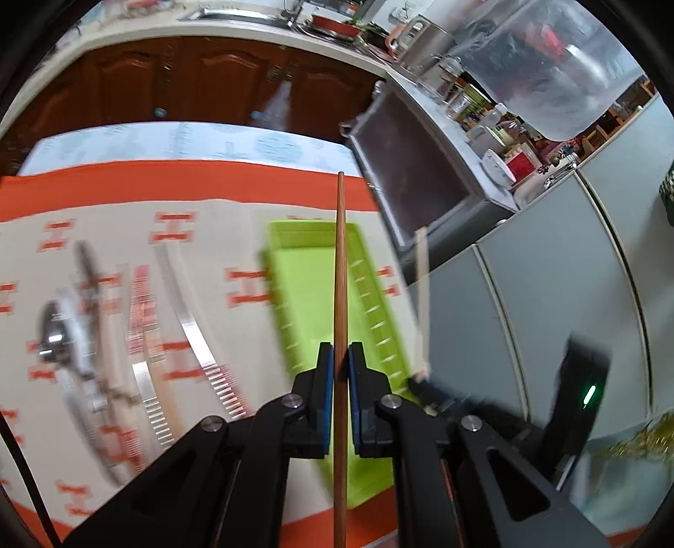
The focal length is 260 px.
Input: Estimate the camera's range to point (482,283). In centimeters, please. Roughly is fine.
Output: Estimated at 57 centimeters.
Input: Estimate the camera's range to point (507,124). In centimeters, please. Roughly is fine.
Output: Estimated at 58 centimeters.
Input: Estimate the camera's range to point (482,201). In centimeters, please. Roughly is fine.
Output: Estimated at 53 centimeters.
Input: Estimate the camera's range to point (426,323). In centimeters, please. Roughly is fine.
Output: Estimated at 73 centimeters.
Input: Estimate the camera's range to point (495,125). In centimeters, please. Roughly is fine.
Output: Estimated at 61 centimeters.
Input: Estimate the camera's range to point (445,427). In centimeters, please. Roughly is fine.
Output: Estimated at 7 centimeters.
